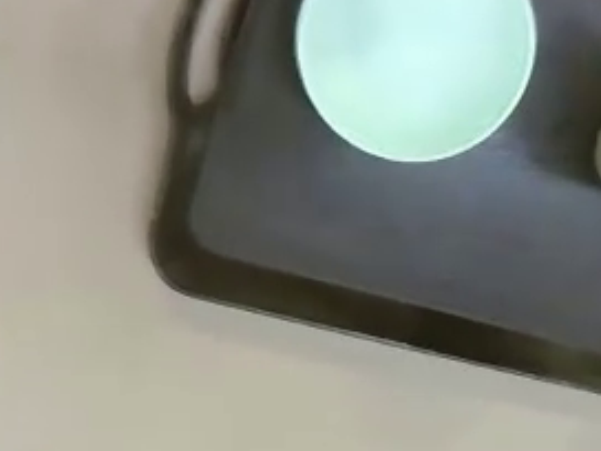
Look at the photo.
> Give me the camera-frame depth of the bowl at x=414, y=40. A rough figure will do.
39 cm
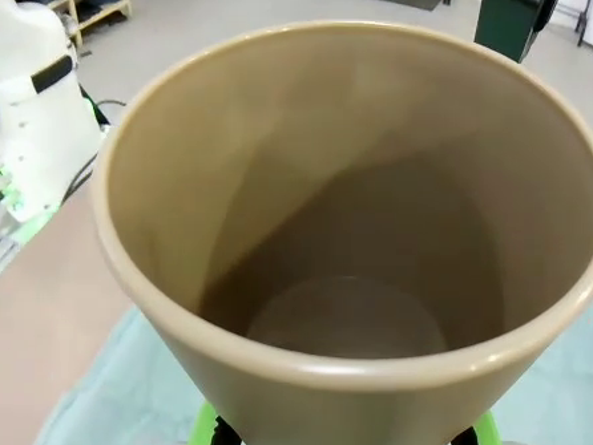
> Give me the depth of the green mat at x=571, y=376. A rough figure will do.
26 cm
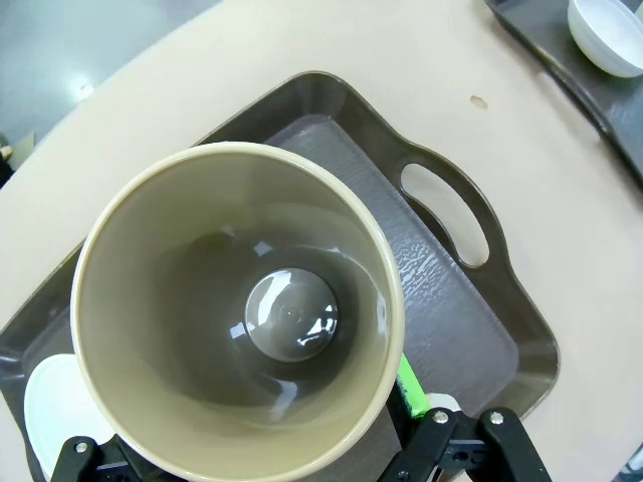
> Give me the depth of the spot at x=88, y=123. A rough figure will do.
29 cm
